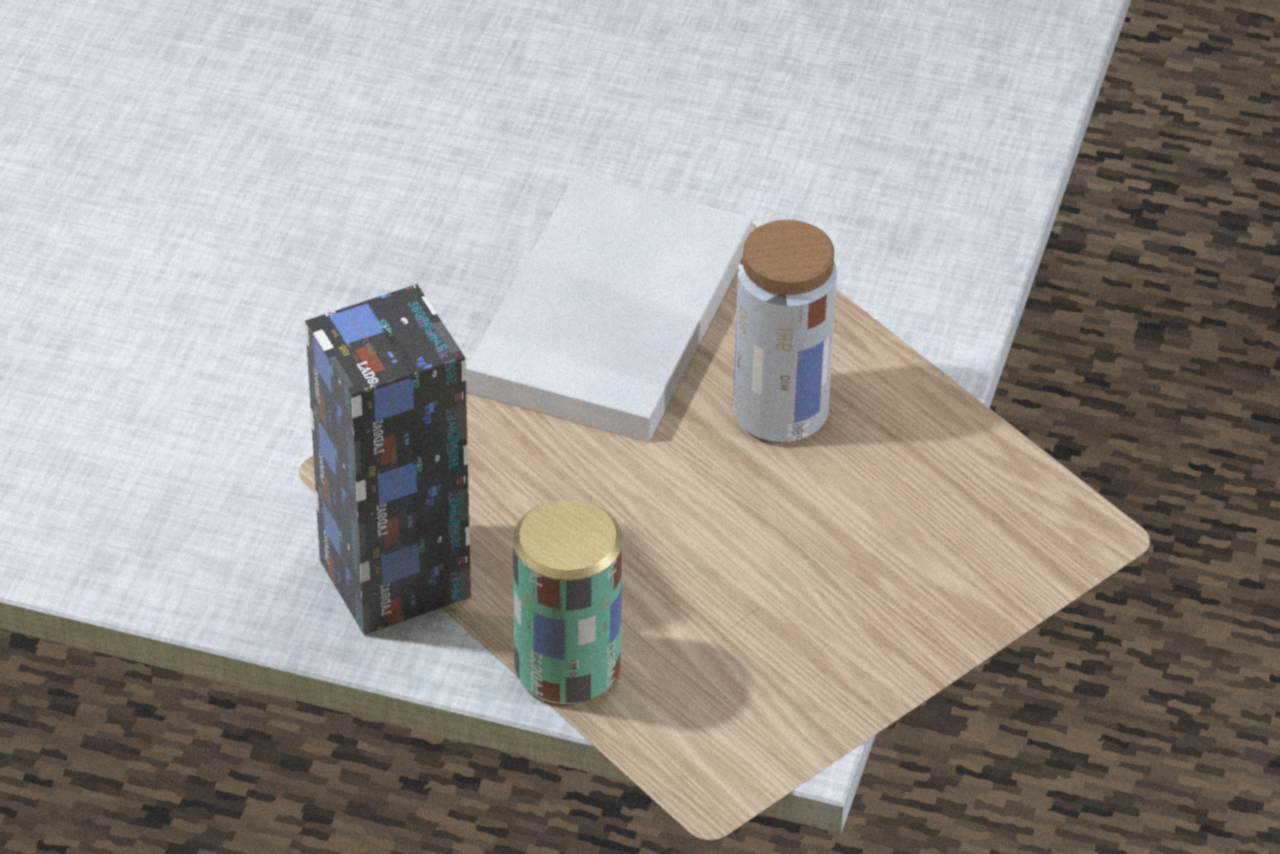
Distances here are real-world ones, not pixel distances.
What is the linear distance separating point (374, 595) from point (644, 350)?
0.28m

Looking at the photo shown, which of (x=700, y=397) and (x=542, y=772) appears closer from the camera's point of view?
(x=700, y=397)

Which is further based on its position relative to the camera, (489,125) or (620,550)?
(489,125)

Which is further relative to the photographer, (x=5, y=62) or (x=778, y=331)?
(x=5, y=62)

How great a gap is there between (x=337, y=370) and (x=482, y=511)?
0.805ft

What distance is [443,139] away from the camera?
2975 mm

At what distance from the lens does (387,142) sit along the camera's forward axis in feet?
9.75

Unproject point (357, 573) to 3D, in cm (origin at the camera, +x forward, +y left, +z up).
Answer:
(261.5, 17.4, -9.0)

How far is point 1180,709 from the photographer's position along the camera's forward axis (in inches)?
150.91

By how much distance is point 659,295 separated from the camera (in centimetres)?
283.4

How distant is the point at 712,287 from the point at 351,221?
263mm

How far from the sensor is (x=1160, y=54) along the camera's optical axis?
4.47m

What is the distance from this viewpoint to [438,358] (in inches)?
99.12

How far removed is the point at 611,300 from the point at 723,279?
3.15 inches

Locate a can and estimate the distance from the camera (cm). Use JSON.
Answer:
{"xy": [567, 600], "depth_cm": 253.9}

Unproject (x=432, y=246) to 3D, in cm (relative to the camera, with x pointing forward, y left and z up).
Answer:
(289.9, 14.2, 12.3)

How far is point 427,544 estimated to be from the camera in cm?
261.8

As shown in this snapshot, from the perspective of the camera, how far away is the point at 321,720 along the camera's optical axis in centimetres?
381.1
